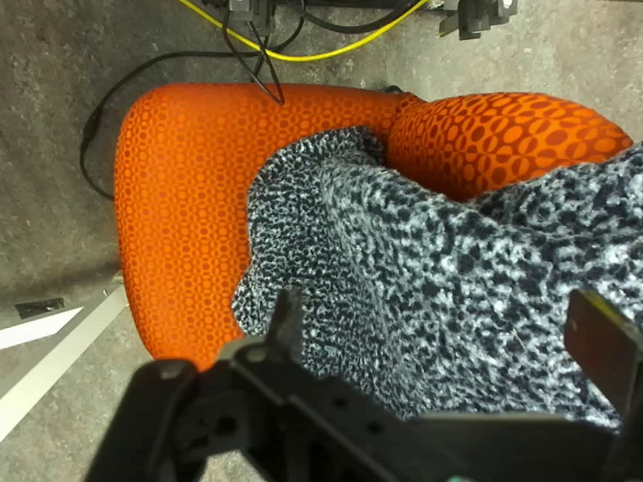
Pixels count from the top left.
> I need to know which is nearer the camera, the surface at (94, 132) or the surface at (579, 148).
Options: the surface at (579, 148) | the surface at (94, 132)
the surface at (579, 148)
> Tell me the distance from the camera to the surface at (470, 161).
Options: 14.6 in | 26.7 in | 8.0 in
14.6 in
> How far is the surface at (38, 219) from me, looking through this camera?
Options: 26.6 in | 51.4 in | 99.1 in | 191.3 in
51.4 in
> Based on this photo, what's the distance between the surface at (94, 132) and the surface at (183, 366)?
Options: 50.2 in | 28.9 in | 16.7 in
50.2 in
